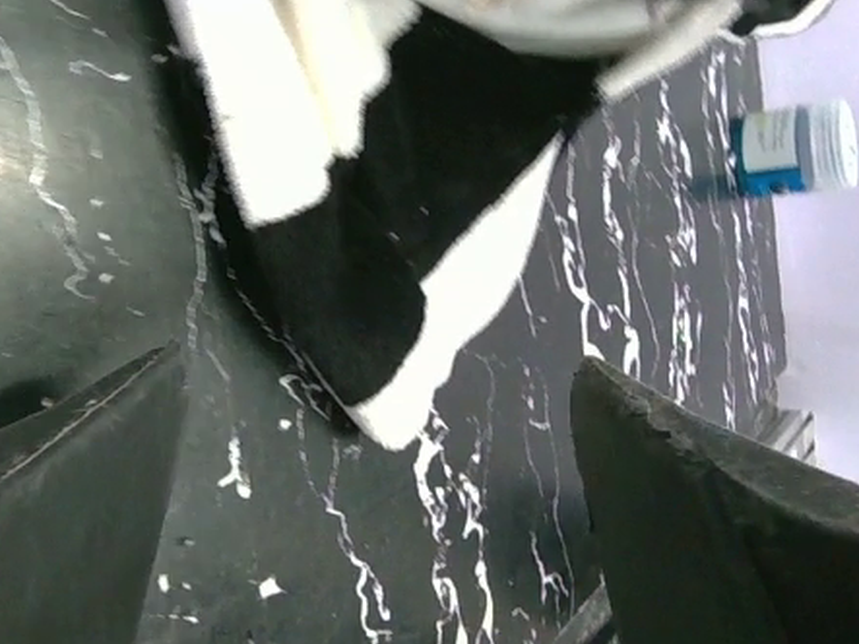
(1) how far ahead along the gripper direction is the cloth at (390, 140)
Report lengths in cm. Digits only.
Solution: 9.7
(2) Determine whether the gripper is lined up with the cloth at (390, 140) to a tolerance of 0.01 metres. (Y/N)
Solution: N
